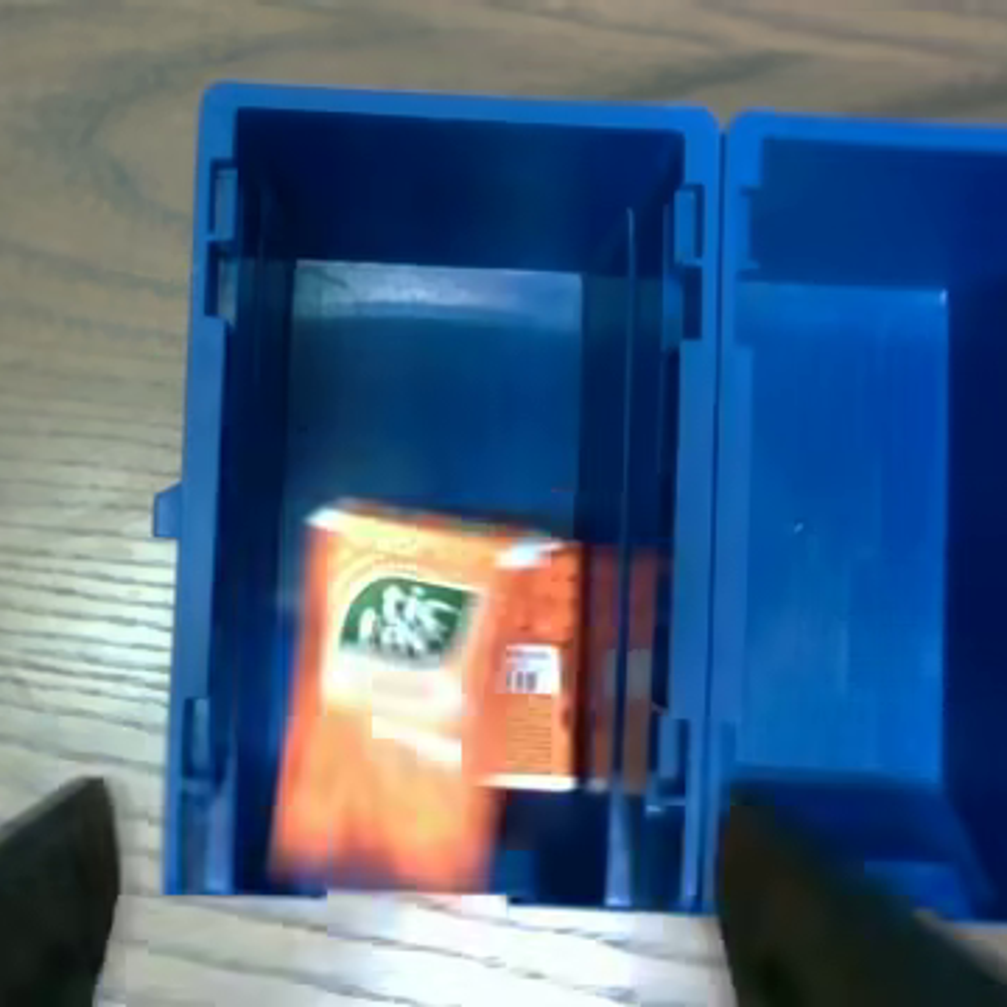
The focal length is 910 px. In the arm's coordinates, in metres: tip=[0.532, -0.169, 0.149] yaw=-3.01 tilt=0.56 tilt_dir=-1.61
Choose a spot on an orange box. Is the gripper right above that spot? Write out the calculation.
Orange box: at (423, 711)
Where the gripper would land: (377, 705)
Error right in the picture ≈ 0.011 m
Error up in the picture ≈ -0.001 m
Picture right, in the arm's axes = (cos(yaw), sin(yaw)) = (cos(-3.01), sin(-3.01)) = (-0.991, -0.131)
Picture up, in the arm's axes = (-sin(yaw), cos(yaw)) = (0.131, -0.991)
Move = error right · picture right + error up · picture up = 0.011 · (-0.991, -0.131) + (-0.001) · (0.131, -0.991) = (-0.011, 0.000) m
Target = tip + move = (0.532, -0.169) + (-0.011, 0.000) = (0.521, -0.169) m
Distance to move = √((-0.011)² + 0.000²) = 0.011 m
Lined up (within 0.02 m)? 0.011 < 0.02, so yes
